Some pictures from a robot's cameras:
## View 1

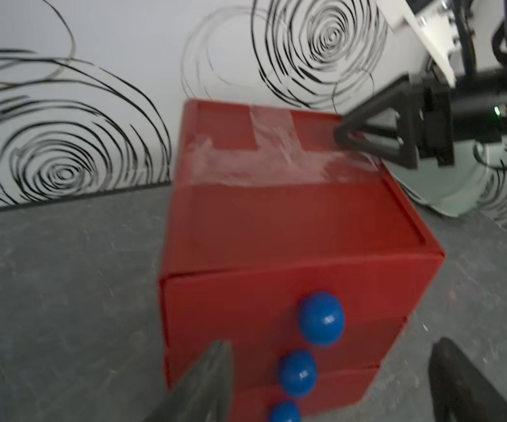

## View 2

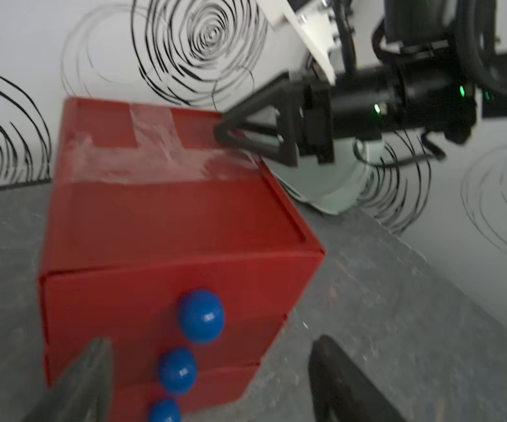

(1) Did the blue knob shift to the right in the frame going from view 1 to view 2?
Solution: no
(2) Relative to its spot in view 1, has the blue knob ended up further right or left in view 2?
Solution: left
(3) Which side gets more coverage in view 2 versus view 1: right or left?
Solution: right
